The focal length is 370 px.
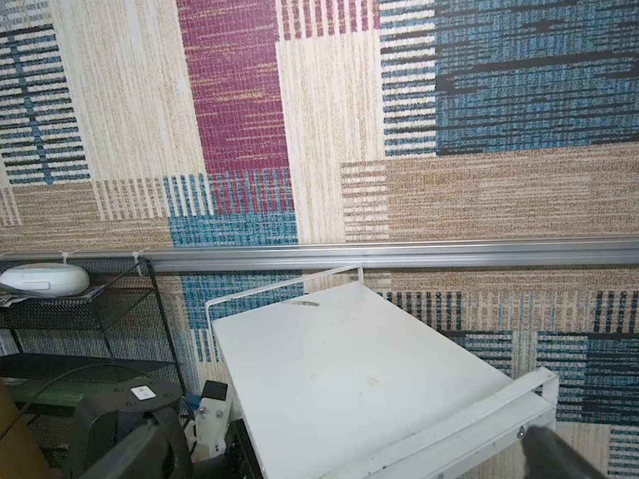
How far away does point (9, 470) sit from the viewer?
49.2cm

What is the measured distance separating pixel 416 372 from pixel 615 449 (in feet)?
1.606

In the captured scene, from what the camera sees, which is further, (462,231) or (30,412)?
(30,412)

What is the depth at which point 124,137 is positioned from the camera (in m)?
0.603

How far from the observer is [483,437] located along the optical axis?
24.1 cm

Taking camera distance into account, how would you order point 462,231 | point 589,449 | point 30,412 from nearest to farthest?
point 462,231 < point 589,449 < point 30,412

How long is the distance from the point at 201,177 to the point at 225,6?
0.740 ft

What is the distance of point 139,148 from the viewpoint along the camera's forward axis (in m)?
0.603

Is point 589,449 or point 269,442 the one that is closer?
point 269,442

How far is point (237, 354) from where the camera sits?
0.377 metres

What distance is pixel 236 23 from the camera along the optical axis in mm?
518

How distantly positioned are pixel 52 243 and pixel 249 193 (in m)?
0.384

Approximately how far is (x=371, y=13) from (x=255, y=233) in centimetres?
33.7

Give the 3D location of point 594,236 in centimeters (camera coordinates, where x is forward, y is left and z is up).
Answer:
(48.7, -37.6, 0.3)

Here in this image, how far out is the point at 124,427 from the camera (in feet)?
0.892

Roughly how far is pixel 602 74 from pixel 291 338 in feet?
1.573

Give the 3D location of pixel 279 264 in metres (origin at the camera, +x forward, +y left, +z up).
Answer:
(0.584, 0.060, -0.036)

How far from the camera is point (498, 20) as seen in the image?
1.477 ft

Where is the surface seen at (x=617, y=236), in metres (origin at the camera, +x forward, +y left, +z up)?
(0.478, -0.402, 0.004)

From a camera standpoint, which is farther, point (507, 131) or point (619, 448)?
point (619, 448)

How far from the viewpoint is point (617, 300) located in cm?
50.8

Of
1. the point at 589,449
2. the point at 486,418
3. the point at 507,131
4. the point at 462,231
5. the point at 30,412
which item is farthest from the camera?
the point at 30,412

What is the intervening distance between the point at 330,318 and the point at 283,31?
0.360 m
